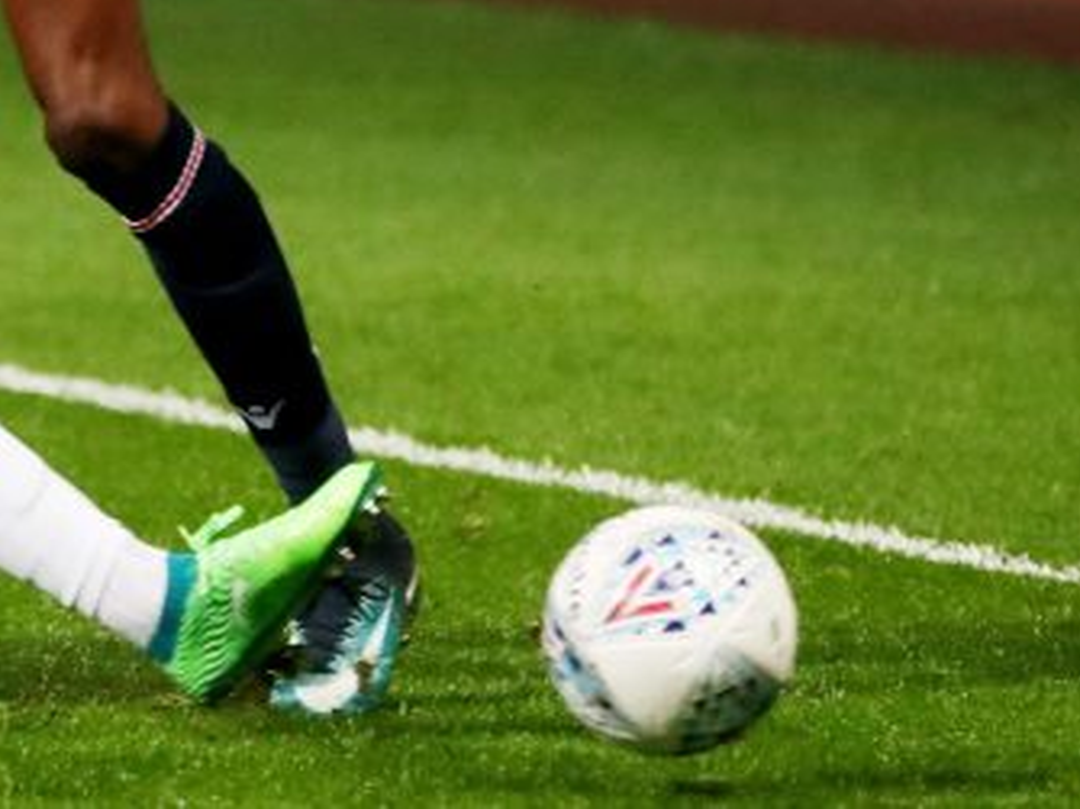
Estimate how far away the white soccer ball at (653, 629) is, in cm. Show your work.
Edges: (540, 633), (798, 632)
Actual size ~ 27.8 cm
Apparent size = sqrt((798 - 540)**2 + (633 - 632)**2) = 258 px
Focal length ~ 10750 px
Distance = focal length * actual size / apparent size = 10750 * 27.8 / 258 = 1158.3 cm
